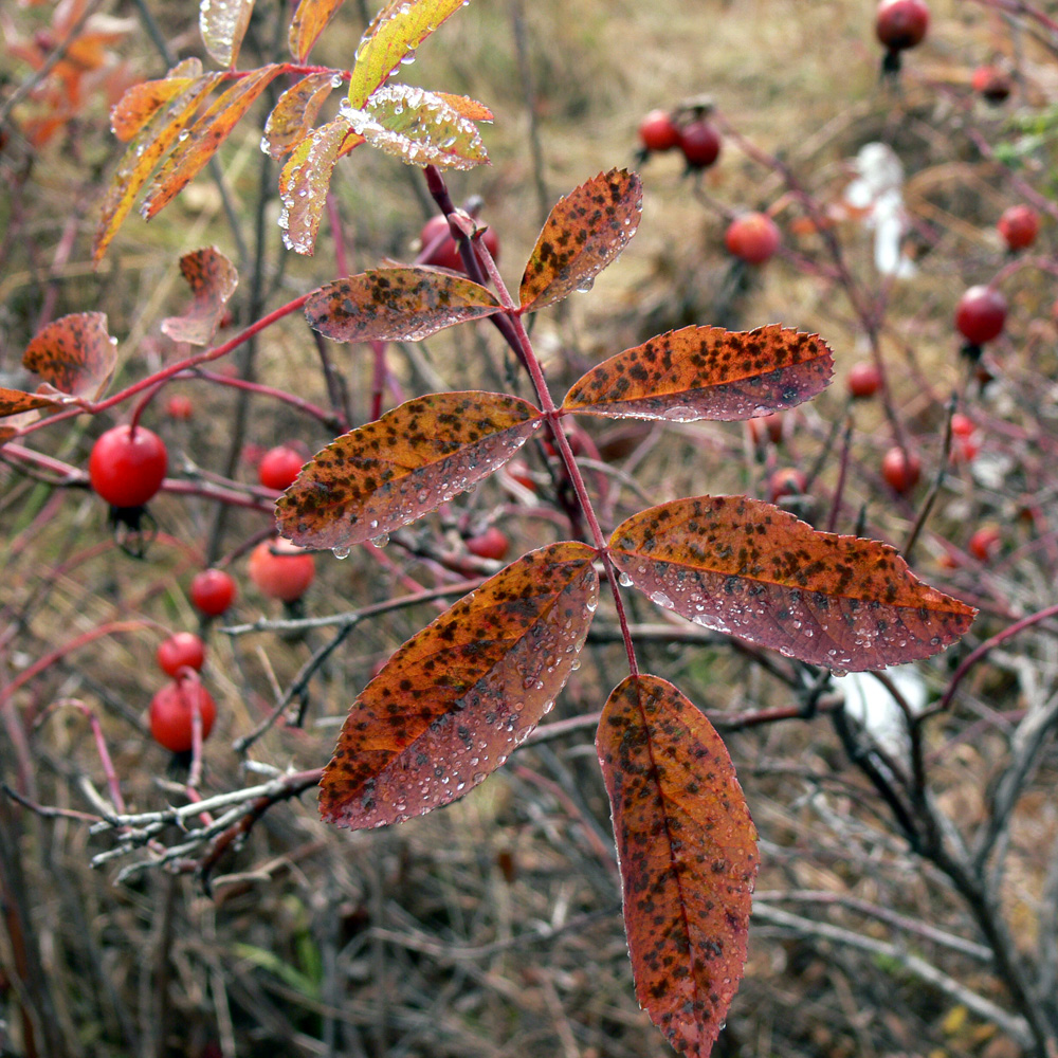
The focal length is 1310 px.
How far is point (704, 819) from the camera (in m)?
0.129
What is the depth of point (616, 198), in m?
0.146
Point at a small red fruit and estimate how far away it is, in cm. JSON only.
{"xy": [127, 466], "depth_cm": 20.4}
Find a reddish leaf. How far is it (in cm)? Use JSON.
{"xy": [785, 582], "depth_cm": 13.4}
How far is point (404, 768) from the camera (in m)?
0.132
